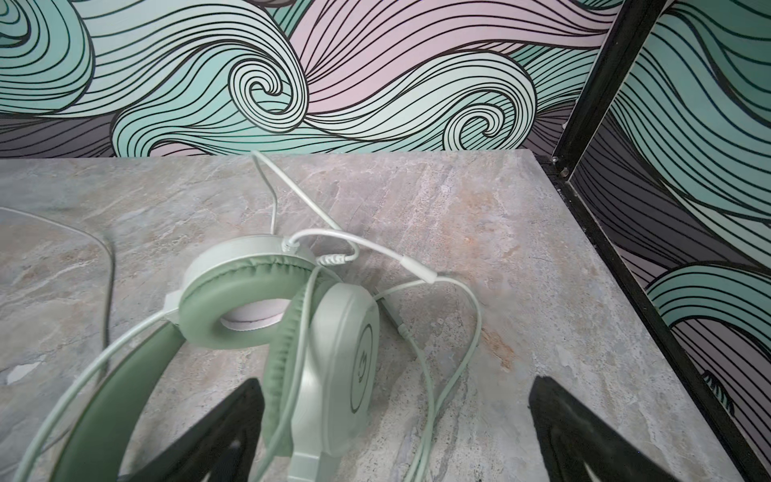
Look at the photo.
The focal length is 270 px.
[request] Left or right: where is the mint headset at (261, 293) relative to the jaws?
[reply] left
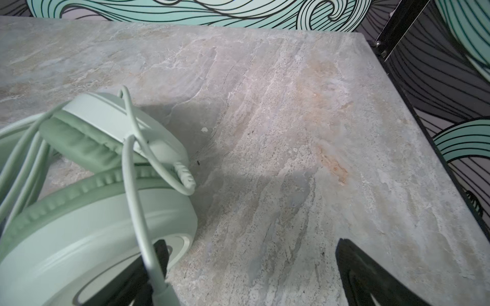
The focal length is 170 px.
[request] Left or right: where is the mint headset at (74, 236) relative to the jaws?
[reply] left
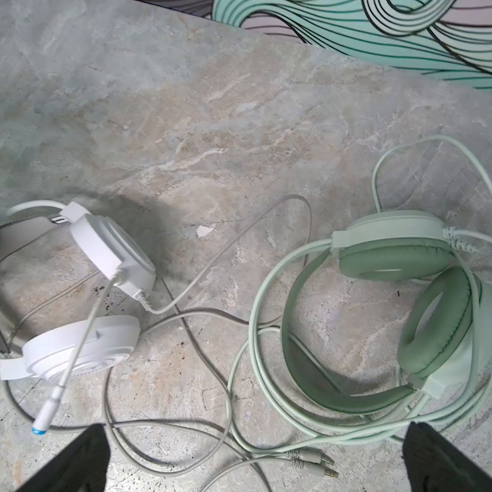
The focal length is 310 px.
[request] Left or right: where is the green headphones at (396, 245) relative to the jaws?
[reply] right
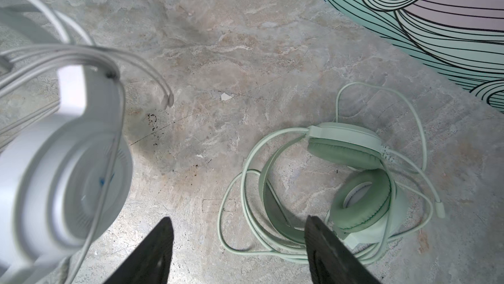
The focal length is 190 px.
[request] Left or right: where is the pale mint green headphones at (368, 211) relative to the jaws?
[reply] right
